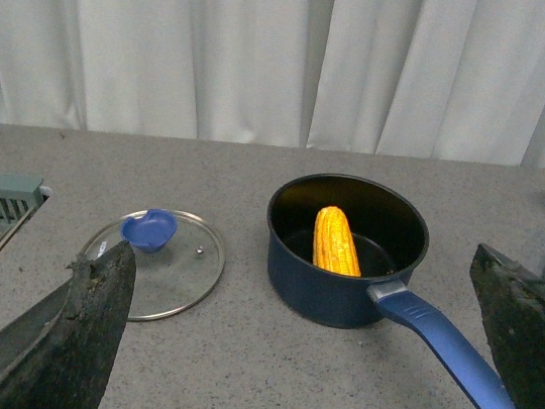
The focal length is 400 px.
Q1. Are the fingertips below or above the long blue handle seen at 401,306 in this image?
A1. above

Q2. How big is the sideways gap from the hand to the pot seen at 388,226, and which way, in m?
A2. 0.142 to the right

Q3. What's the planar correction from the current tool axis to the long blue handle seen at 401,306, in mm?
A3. 107 to the right, 194 down

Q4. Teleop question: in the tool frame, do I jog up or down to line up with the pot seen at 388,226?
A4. down

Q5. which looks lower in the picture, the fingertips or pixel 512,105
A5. the fingertips

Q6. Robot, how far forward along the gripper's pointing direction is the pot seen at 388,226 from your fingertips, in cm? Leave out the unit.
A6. 31.5

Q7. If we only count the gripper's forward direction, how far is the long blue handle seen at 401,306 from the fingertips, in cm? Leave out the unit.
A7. 16.2

